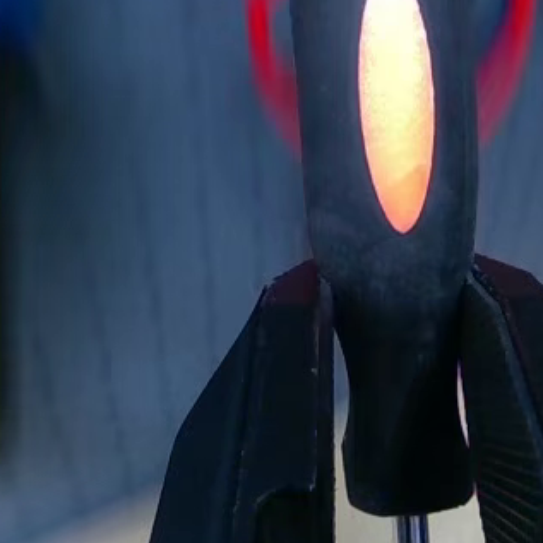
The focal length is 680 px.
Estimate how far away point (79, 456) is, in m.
0.34
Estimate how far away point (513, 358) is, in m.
0.07
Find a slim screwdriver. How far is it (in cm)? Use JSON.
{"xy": [391, 149], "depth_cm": 8.7}
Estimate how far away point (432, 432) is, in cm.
9.6
